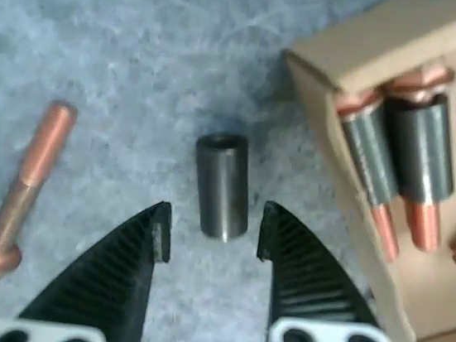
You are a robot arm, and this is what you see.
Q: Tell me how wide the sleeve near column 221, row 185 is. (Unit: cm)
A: It measures about 1.7 centimetres.
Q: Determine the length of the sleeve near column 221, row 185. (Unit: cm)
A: Estimated 3.8 centimetres.
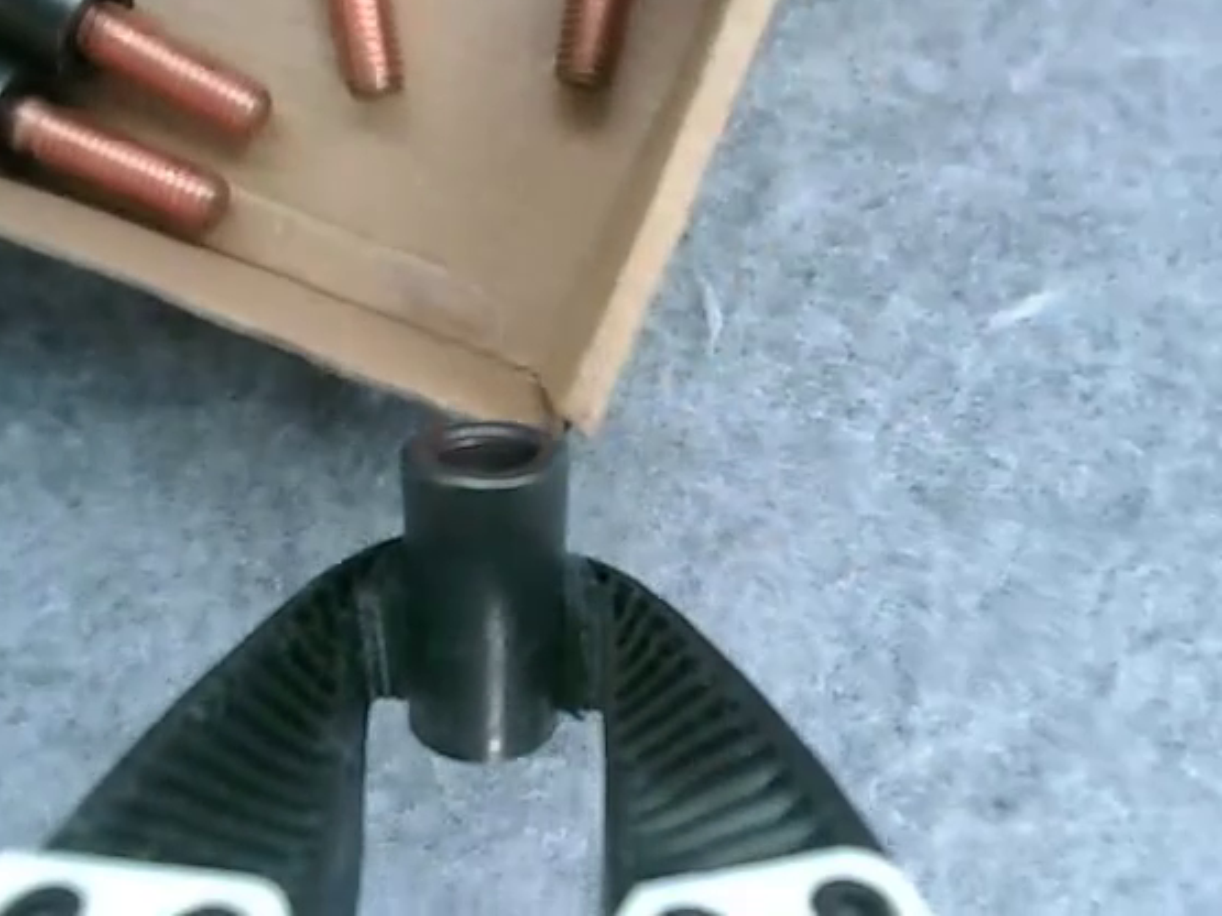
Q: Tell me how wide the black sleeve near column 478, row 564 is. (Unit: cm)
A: It measures about 1.8 centimetres.
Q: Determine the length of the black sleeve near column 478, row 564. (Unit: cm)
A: Estimated 3.9 centimetres.
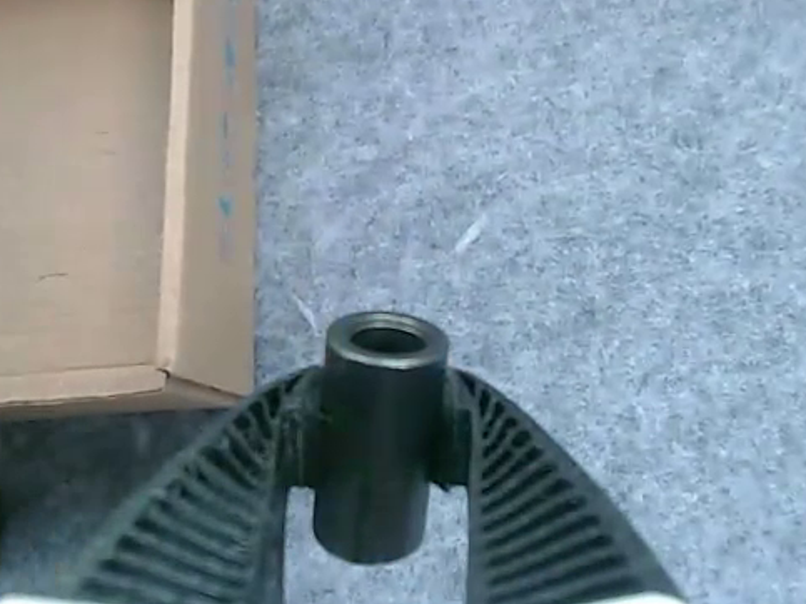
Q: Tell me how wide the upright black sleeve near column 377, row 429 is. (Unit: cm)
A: It measures about 2.1 centimetres.
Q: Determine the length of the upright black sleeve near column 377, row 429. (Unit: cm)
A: Estimated 4.1 centimetres.
